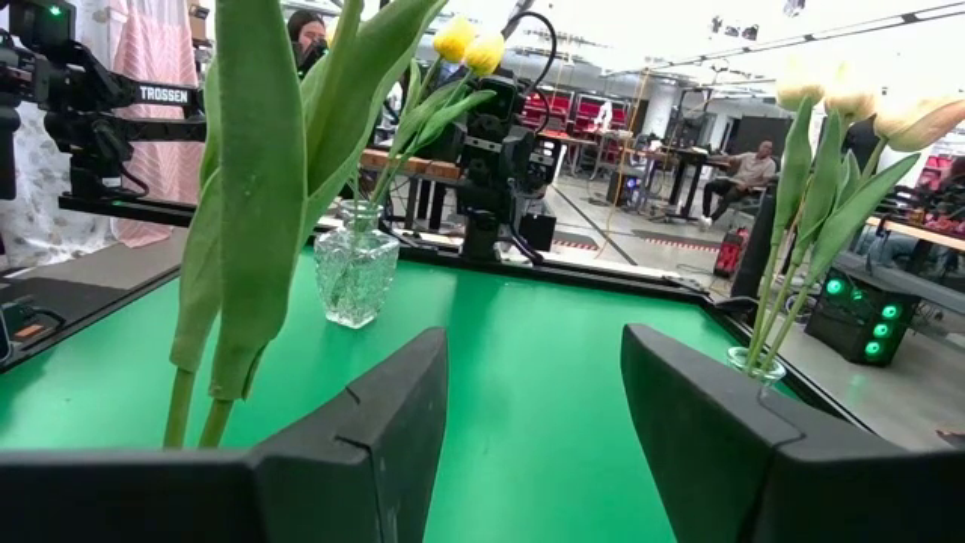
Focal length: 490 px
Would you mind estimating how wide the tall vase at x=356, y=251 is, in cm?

Approximately 8.6 centimeters.

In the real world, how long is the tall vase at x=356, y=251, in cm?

Approximately 13.9 centimeters.

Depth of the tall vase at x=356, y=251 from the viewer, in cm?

Approximately 50.6 centimeters.

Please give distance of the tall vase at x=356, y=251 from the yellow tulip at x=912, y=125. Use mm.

Approximately 462 millimeters.

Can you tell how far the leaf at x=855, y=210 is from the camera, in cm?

Approximately 32.1 centimeters.

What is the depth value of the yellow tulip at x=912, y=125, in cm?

Approximately 32.3 centimeters.

